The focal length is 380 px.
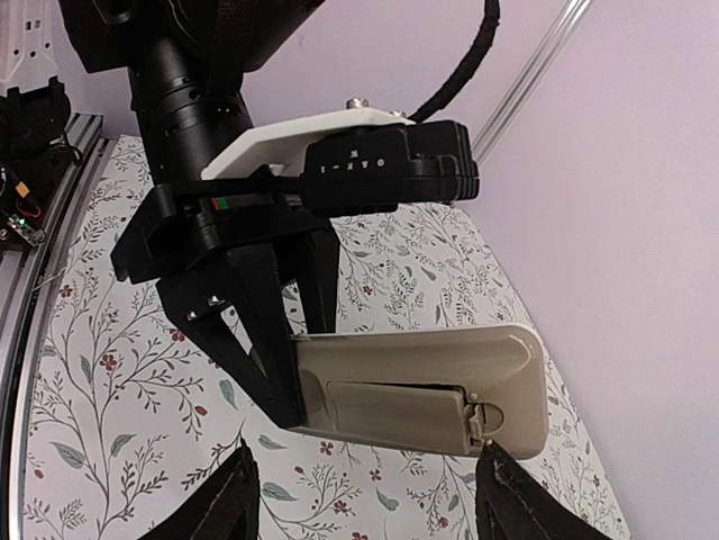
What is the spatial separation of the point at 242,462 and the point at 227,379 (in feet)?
0.900

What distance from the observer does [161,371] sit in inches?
12.02

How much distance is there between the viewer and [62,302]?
29.4 centimetres

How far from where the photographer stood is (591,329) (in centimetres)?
54.0

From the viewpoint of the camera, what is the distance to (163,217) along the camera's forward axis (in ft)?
0.376

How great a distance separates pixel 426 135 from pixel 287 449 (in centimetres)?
30.2

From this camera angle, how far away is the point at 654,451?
0.402 metres

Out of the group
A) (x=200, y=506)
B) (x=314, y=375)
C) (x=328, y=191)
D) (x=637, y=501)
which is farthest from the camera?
(x=637, y=501)

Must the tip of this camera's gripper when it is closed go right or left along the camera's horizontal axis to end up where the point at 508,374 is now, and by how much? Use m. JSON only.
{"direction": "right", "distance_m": 0.042}

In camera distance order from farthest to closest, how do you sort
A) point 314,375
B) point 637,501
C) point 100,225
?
point 637,501 → point 100,225 → point 314,375

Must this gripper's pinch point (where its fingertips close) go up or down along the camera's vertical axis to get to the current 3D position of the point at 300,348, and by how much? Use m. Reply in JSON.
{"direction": "up", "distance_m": 0.019}

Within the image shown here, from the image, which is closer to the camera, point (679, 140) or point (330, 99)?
point (679, 140)

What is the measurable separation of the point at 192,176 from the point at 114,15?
0.100m

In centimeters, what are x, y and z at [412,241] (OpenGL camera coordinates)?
(8.7, 4.3, -63.9)

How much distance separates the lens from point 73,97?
18.38 inches

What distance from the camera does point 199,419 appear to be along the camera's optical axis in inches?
11.59

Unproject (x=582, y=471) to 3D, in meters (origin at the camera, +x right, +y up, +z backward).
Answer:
(0.319, -0.294, -0.434)

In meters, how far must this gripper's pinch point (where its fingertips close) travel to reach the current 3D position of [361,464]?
0.272

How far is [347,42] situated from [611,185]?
19.37 inches

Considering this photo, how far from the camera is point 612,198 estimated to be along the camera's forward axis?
1.721ft

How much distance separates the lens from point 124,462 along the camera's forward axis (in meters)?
0.235

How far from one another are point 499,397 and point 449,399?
0.015 meters

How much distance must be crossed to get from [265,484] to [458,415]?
0.244m

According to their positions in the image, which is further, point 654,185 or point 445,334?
point 654,185

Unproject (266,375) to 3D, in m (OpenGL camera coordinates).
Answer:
(-0.039, -0.044, -0.149)

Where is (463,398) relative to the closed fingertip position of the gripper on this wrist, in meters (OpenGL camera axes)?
(0.030, 0.012, -0.018)

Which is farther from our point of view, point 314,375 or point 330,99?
point 330,99
